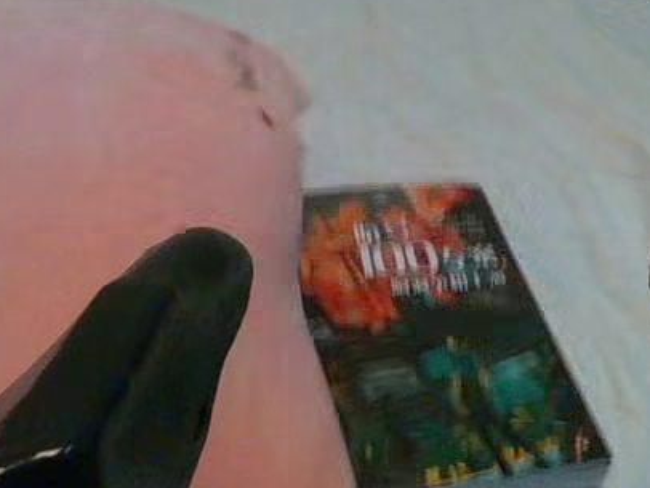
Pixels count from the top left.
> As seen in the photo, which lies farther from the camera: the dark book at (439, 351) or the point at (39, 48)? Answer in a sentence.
I'd go with the dark book at (439, 351).
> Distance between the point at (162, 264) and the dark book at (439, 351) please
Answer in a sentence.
They're about 246mm apart.
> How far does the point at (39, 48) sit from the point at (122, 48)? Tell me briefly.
Close to 32mm.
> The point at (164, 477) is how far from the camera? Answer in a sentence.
The camera is 77mm from the point at (164, 477).
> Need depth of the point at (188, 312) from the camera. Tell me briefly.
Maybe 81mm.
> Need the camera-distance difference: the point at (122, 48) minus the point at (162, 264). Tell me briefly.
Roughly 198mm.
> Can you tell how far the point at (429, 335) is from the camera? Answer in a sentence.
The camera is 325mm from the point at (429, 335).
